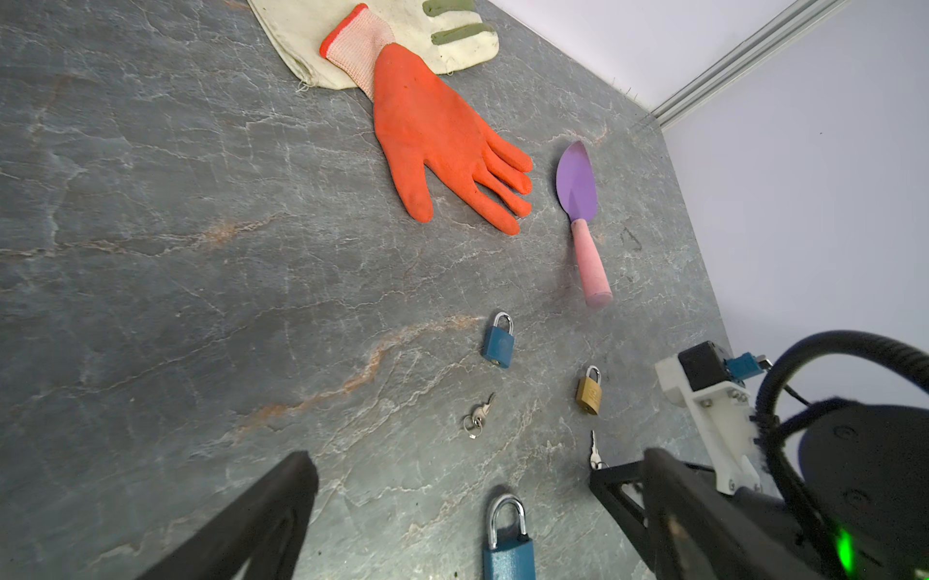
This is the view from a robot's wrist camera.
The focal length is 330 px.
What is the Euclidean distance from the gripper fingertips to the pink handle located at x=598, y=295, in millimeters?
About 258 mm
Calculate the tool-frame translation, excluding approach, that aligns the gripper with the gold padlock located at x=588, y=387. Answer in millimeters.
114 mm right, 130 mm down
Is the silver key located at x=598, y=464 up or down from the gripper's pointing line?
Down
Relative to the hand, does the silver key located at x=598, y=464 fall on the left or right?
Right
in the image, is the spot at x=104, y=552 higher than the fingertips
No
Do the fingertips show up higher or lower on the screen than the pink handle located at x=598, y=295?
Lower
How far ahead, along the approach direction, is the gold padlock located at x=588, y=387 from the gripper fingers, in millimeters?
About 171 mm
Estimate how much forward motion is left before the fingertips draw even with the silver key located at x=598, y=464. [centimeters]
About 13.4 cm
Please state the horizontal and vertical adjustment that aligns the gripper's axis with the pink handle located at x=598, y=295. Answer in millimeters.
127 mm right, 62 mm down
